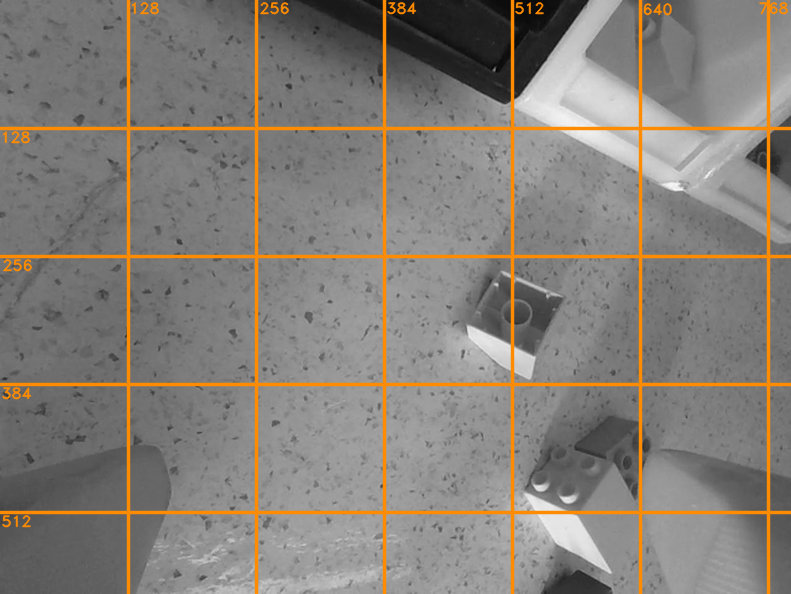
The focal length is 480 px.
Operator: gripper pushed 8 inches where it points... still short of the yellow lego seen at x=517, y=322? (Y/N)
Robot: N
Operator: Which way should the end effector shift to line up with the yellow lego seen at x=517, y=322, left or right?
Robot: right
